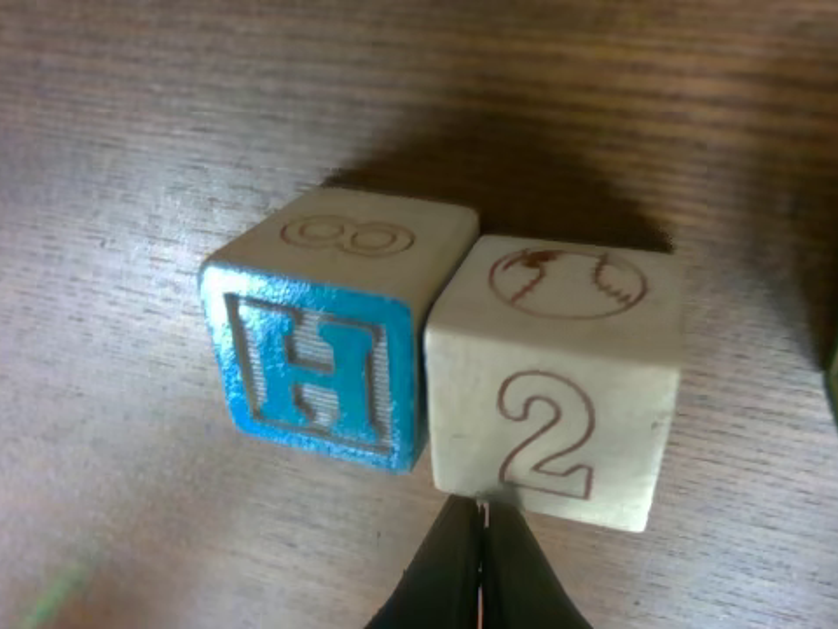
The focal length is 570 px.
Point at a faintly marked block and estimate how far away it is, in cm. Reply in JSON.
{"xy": [322, 285], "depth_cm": 7.0}
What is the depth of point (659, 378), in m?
0.063
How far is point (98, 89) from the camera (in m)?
0.099
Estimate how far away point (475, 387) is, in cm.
7.0
